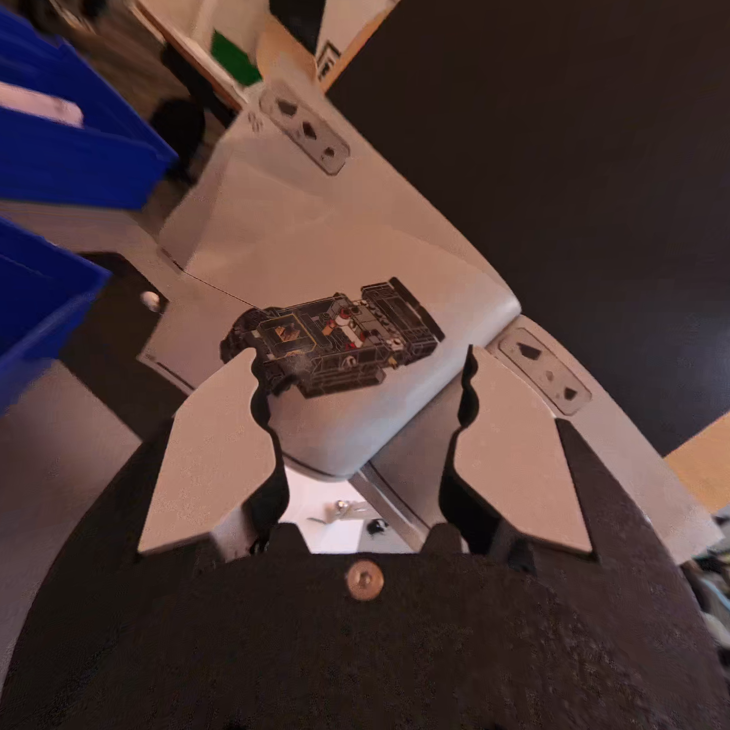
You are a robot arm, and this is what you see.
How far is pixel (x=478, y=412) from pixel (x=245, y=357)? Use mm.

Straight line: 83 mm.

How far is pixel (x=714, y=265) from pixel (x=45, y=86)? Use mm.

Straight line: 749 mm.

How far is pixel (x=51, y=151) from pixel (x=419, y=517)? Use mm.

Straight line: 485 mm.

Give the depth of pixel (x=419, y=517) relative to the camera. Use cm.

It's about 18.2 cm away.

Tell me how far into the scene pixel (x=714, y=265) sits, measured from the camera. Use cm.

That's 15.9 cm.

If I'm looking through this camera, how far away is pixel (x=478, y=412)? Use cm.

Its depth is about 8.9 cm.

